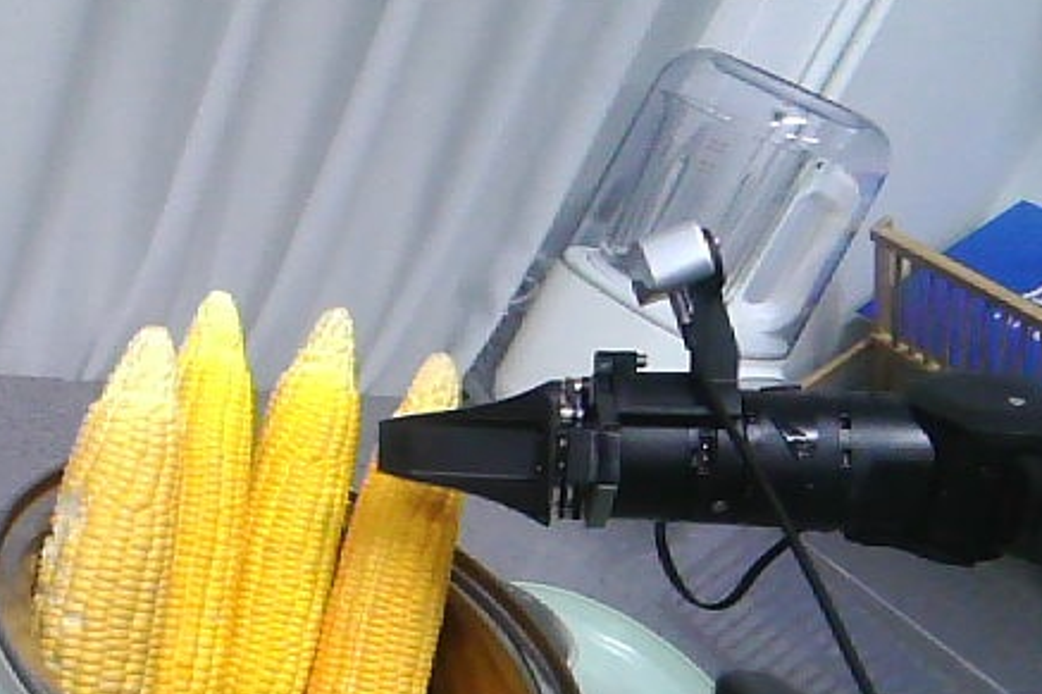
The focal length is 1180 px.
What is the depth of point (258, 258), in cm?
88.7
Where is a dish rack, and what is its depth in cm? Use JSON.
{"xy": [943, 315], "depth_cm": 130.1}
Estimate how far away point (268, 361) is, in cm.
94.7
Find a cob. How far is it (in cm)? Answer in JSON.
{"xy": [370, 678], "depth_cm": 49.3}
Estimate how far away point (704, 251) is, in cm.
45.4
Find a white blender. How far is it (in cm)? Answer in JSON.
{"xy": [740, 153], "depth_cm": 97.4}
